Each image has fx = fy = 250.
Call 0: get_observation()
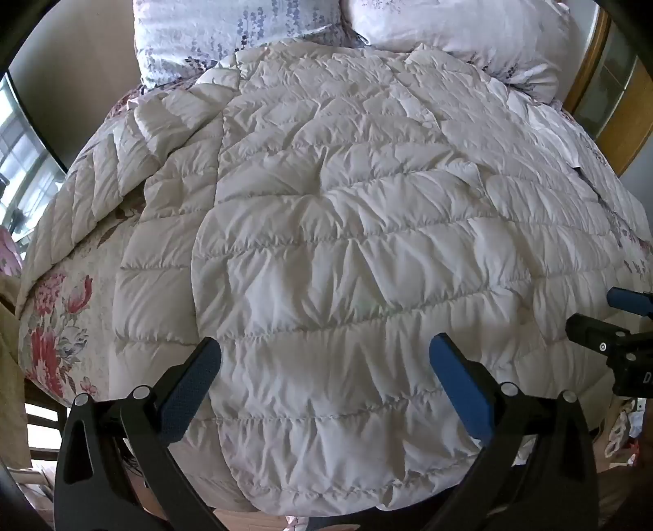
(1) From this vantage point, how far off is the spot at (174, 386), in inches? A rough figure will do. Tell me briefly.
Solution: 3 inches or so.
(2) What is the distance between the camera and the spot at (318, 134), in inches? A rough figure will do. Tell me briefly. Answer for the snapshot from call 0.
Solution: The camera is 7 inches from the spot at (318, 134).
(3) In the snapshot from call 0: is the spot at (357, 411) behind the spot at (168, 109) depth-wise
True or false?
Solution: False
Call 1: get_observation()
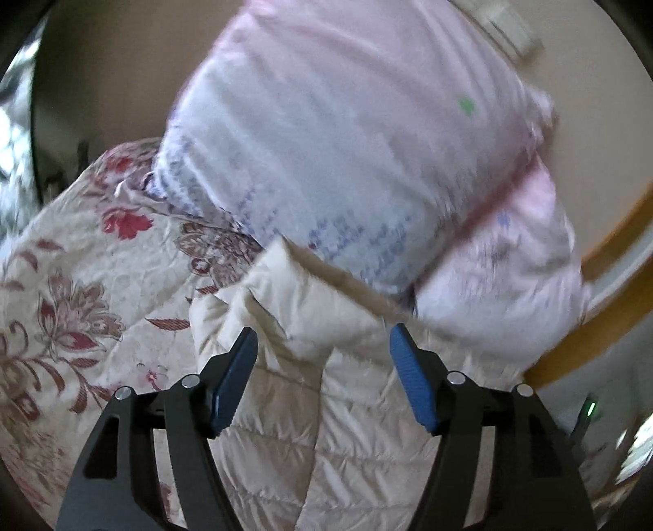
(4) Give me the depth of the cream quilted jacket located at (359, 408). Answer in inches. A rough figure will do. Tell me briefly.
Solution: About 8 inches from the camera.
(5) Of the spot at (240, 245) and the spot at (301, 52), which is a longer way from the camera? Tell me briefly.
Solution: The spot at (240, 245) is more distant.
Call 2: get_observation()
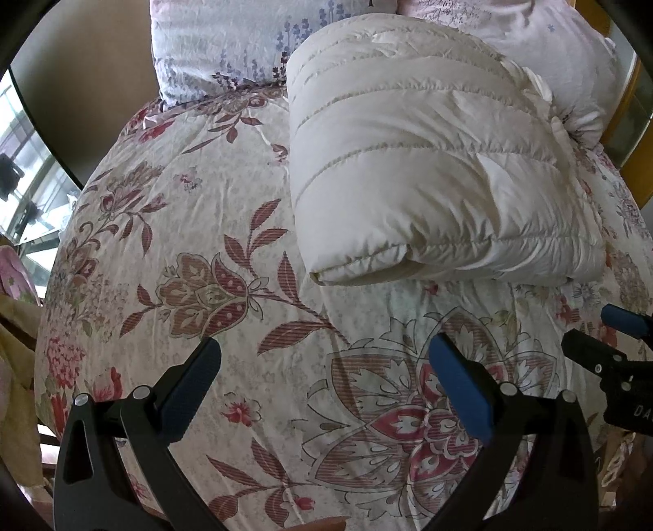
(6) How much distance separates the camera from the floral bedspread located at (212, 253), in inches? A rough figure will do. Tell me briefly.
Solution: Looks like 7 inches.
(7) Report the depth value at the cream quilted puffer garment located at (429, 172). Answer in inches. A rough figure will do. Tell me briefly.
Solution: It's about 3 inches away.
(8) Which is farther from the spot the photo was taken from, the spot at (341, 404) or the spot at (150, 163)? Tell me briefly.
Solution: The spot at (150, 163) is more distant.
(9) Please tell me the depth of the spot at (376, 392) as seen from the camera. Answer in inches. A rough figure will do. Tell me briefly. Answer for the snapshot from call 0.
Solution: I'd estimate 4 inches.
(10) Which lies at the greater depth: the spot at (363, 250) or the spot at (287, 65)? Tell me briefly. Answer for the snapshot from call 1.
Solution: The farther one is the spot at (363, 250).
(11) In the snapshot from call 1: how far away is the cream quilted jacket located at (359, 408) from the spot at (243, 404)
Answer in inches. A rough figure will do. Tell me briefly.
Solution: Around 4 inches, point to point.
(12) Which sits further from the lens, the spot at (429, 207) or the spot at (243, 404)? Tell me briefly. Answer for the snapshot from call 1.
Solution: The spot at (429, 207) lies farther out.
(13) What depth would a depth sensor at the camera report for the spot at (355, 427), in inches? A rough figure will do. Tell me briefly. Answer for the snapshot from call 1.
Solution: Somewhere near 7 inches.
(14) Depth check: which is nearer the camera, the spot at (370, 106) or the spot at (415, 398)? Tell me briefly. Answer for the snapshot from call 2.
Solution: The spot at (370, 106) sits closer.
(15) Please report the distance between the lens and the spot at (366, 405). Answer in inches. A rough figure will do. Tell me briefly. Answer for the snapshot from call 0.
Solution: Somewhere near 4 inches.
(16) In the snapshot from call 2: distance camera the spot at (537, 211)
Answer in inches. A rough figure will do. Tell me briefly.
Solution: About 3 inches.
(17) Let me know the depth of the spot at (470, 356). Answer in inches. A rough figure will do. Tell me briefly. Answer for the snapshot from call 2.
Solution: Its depth is about 5 inches.
